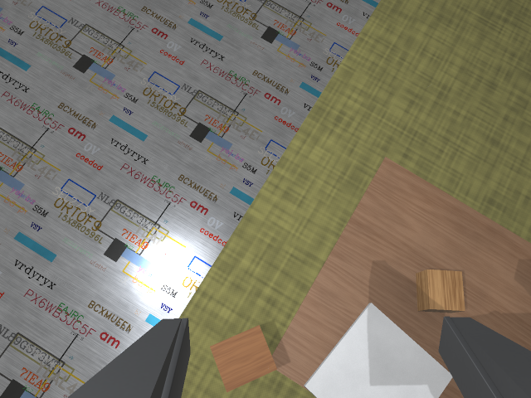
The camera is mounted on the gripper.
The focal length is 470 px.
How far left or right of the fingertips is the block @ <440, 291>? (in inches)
6.1 inches right.
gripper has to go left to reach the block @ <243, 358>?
Yes.
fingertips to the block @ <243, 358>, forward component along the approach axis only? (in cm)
Approximately 21.6 centimetres.
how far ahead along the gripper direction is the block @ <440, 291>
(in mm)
Approximately 288 millimetres.
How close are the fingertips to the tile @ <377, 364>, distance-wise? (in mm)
Approximately 356 millimetres.
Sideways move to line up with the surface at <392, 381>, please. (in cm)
10.7 centimetres right.
